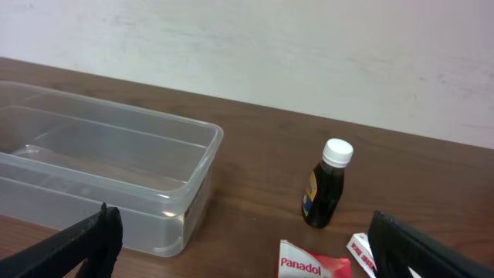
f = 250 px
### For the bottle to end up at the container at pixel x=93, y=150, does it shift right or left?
Left

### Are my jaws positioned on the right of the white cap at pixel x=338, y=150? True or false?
False

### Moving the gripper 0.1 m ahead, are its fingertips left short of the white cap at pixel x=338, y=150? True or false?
True

